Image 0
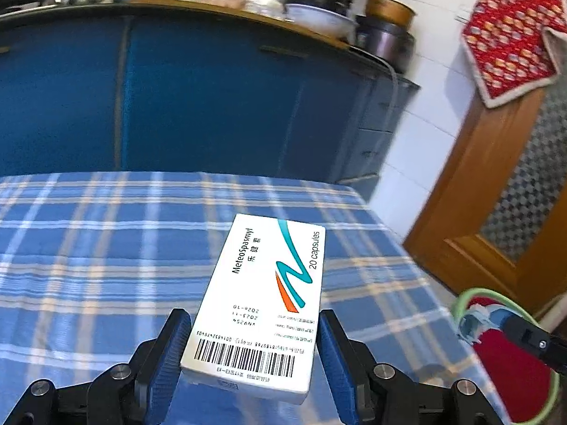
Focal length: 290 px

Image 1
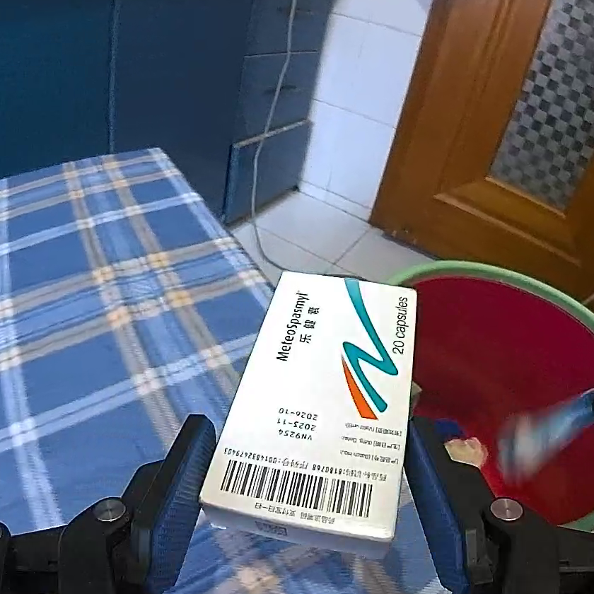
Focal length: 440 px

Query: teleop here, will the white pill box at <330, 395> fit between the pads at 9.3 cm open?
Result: yes
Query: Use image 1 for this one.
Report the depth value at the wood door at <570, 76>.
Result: approx. 85.9 cm
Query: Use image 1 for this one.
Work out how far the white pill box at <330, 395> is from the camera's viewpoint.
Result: approx. 12.0 cm
